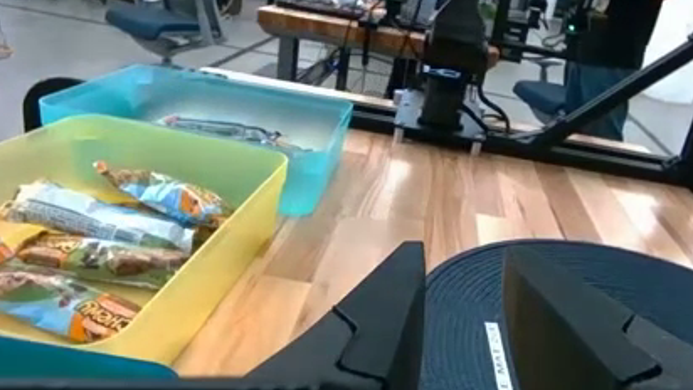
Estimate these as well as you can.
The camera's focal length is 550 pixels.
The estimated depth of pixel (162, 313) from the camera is 0.317 m.
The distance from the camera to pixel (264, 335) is 0.379 m.
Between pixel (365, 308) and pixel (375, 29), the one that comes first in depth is pixel (365, 308).
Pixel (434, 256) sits 0.494 m from the camera.
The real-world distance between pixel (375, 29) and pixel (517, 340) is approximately 1.944 m.
